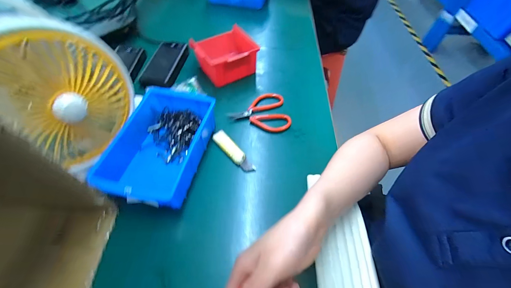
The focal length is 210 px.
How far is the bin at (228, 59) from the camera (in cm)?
50.9
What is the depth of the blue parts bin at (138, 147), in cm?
36.9
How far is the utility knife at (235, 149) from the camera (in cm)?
40.1
